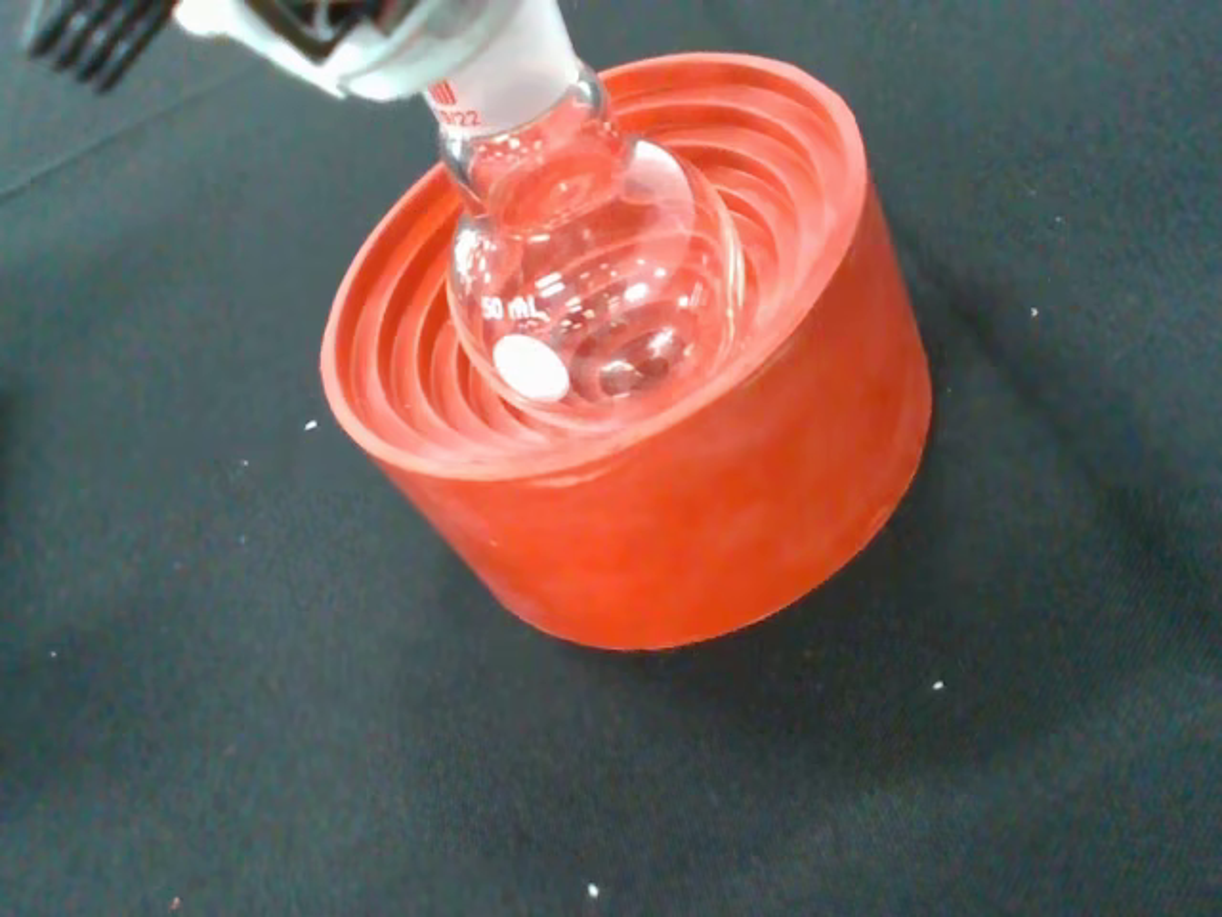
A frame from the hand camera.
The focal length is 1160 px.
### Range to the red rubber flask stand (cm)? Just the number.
17.1

